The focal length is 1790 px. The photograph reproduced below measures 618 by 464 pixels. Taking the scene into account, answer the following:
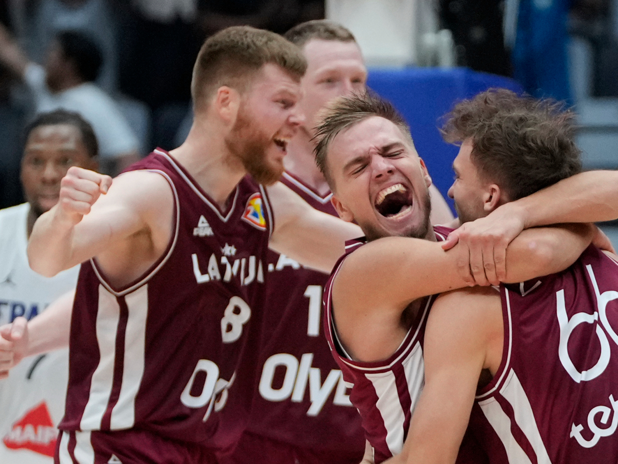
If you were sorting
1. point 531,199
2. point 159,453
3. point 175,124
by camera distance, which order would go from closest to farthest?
point 531,199, point 159,453, point 175,124

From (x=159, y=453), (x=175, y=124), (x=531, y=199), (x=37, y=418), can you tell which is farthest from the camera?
(x=175, y=124)

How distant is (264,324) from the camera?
8180 mm

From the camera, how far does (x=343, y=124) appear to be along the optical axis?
228 inches

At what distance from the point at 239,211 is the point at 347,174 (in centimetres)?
161

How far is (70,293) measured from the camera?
8016 millimetres

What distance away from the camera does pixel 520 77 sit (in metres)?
12.6

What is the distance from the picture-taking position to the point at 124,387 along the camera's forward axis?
654 cm

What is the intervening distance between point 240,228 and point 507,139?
248 cm

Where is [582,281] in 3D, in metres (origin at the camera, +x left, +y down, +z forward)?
(-0.74, 0.13, 4.83)

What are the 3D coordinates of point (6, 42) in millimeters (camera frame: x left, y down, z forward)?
(2561, -1605, 15148)

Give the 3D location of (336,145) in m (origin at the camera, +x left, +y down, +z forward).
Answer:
(-0.09, -0.28, 5.71)

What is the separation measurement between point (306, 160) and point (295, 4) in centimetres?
651

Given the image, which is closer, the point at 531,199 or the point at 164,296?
the point at 531,199

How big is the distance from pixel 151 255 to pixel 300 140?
2.24 meters

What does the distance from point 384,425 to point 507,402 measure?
0.64 m

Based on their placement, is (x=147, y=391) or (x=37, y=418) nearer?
(x=147, y=391)

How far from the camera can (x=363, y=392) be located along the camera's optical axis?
17.2 feet

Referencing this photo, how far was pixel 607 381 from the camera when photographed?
4566mm

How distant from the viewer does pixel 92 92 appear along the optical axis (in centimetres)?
1363

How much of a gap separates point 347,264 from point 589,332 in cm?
82

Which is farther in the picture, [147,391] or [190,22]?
[190,22]

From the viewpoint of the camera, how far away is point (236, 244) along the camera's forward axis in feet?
23.3
